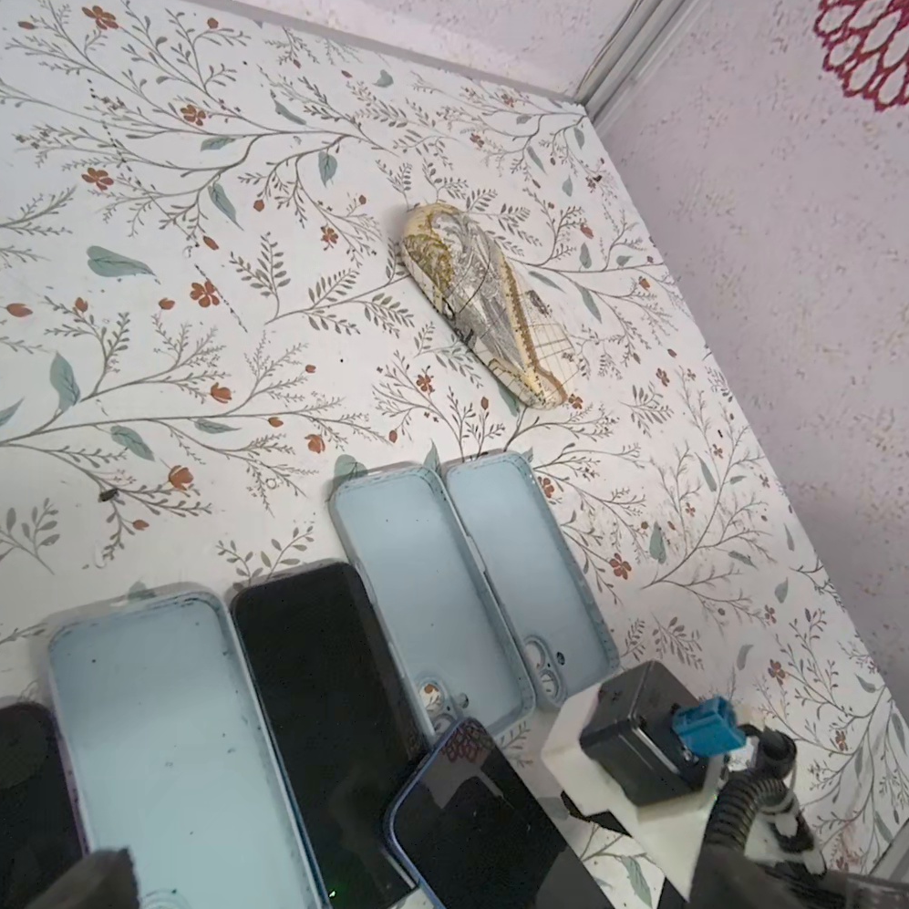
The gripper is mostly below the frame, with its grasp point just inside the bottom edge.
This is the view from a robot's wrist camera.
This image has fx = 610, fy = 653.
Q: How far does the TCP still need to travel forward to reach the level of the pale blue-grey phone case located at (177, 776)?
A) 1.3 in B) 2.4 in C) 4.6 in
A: C) 4.6 in
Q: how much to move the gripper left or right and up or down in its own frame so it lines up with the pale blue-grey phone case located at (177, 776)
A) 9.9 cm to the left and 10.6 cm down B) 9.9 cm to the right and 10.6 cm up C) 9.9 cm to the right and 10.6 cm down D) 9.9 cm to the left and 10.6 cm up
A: A) 9.9 cm to the left and 10.6 cm down
